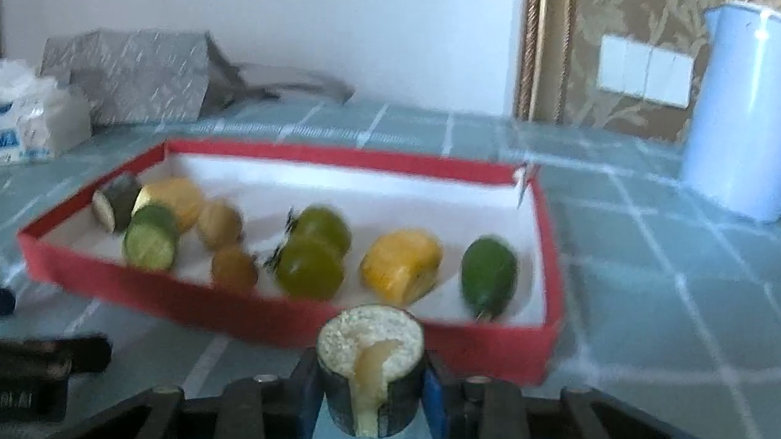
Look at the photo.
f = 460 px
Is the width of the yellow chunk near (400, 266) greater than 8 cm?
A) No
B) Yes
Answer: A
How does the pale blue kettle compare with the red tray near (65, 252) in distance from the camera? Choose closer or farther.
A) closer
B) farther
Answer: B
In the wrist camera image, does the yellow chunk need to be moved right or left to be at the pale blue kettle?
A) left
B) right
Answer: B
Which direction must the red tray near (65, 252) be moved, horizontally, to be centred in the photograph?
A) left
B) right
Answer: B
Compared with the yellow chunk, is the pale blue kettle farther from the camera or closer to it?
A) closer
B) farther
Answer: B
